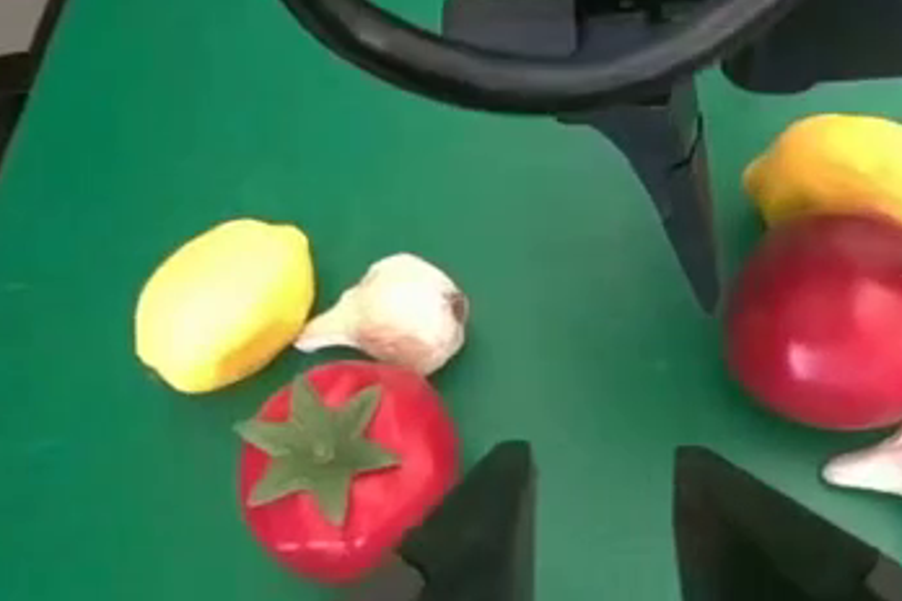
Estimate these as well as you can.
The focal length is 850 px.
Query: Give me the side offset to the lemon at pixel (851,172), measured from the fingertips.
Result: right: 9.4cm
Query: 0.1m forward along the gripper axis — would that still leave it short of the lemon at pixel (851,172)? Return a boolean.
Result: true
